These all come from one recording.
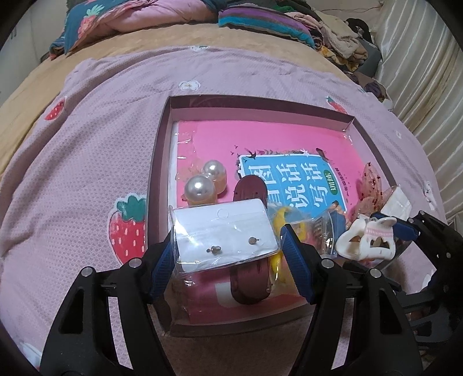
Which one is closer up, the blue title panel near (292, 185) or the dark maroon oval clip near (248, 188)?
the dark maroon oval clip
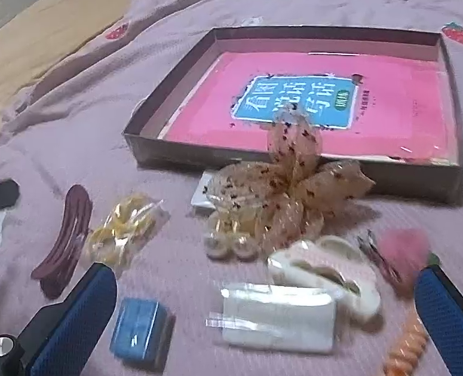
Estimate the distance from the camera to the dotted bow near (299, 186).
approximately 0.252 metres
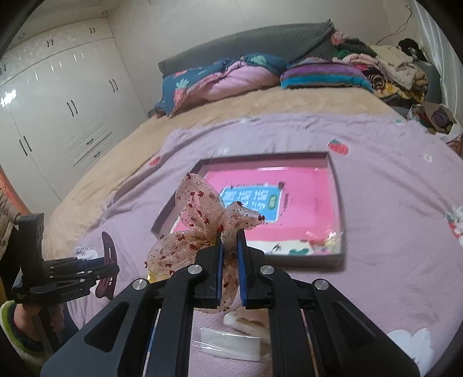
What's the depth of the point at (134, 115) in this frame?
approximately 2.336 metres
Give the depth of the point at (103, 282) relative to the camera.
approximately 0.178 metres
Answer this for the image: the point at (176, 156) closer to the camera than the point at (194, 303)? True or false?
false
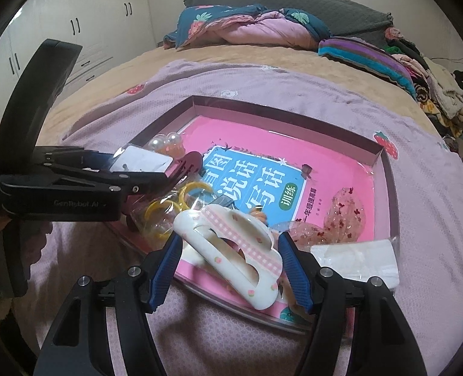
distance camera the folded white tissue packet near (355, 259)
approximately 0.096 metres
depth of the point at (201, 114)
approximately 0.287 metres
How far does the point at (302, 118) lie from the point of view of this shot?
approximately 0.223 metres
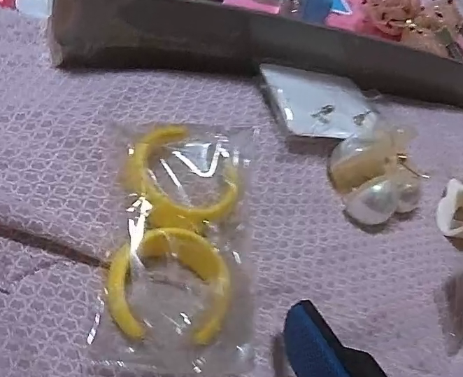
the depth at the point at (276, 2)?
approximately 0.247 metres
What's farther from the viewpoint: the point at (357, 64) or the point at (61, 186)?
the point at (357, 64)
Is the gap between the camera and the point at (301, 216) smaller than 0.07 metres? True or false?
false
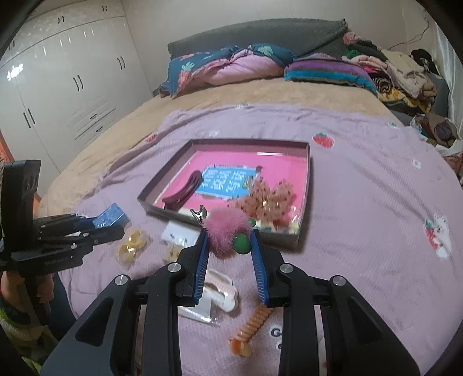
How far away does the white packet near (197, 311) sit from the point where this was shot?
approximately 0.179 metres
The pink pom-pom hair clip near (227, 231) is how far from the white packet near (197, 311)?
approximately 0.140 metres
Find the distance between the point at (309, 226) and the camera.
approximately 0.244 metres
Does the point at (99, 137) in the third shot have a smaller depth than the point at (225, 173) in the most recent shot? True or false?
false
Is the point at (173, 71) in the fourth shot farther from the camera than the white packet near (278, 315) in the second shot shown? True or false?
true
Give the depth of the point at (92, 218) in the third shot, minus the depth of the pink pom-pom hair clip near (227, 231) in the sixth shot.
0.357 metres
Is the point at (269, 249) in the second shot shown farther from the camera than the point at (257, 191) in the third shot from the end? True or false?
true
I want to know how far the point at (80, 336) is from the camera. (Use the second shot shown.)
approximately 0.092 metres
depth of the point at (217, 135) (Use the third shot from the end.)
approximately 0.254 metres
